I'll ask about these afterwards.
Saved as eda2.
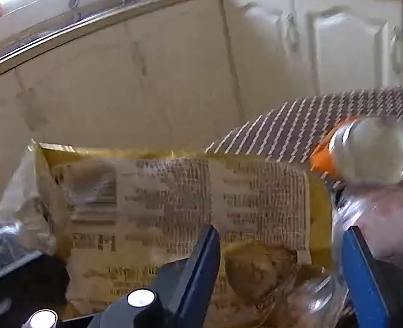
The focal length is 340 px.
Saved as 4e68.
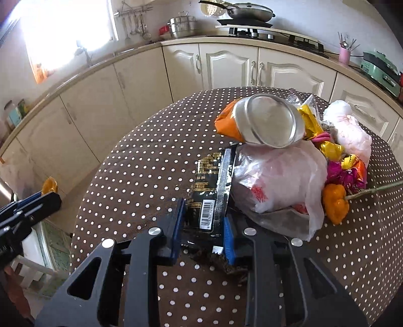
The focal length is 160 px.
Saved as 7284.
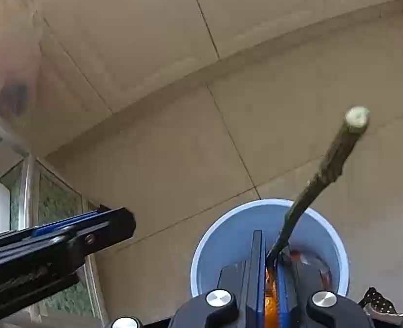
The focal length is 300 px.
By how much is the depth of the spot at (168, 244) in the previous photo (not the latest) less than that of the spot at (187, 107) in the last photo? 98.0cm
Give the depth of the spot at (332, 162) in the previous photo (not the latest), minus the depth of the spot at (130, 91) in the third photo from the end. -114.7cm
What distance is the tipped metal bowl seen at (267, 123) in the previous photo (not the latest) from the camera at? 11.1cm
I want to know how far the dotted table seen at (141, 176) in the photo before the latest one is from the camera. 16.8cm
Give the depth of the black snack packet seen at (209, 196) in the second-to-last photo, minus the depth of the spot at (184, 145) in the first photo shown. -139.2cm
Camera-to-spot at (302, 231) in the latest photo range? 50.0cm
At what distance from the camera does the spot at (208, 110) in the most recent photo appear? 100.9cm
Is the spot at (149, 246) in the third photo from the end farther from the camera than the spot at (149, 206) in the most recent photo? nope
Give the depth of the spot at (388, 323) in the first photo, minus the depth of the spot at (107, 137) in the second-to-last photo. -98.7cm
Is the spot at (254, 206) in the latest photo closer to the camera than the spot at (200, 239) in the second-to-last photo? nope
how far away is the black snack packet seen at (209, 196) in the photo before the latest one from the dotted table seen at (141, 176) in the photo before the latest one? 9.2cm
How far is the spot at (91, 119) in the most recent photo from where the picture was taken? 106.3cm
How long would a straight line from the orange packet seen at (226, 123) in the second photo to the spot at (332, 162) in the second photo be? 12.4cm
